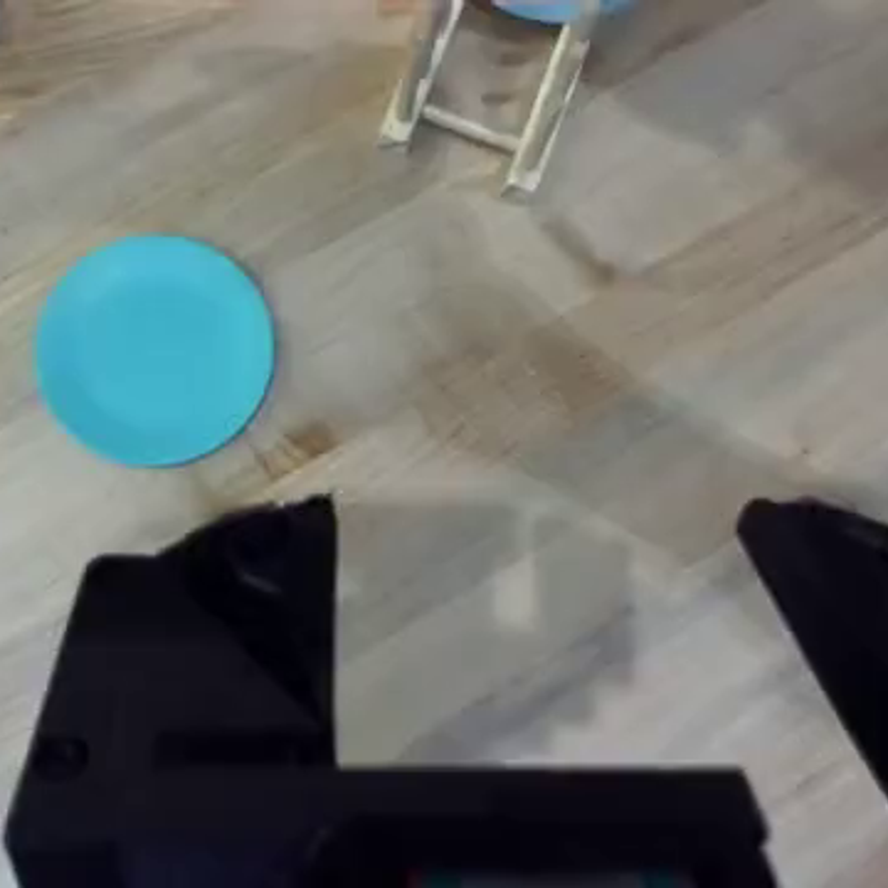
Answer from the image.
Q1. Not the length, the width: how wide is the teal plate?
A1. 11.6 cm, roughly.

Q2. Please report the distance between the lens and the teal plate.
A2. Close to 43.7 cm.

